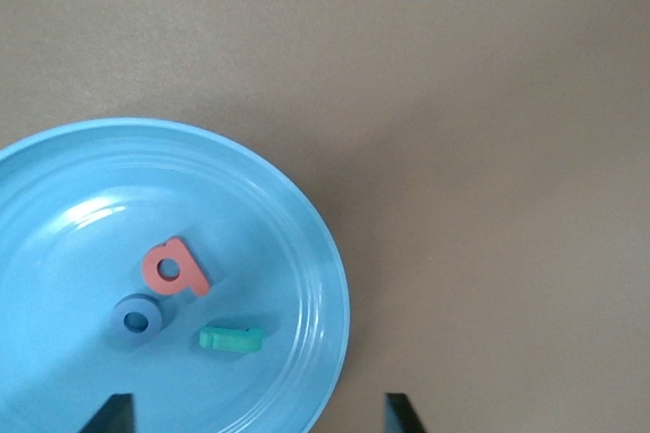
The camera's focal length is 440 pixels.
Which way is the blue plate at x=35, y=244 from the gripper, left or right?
left

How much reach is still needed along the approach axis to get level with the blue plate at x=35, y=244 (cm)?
4.1

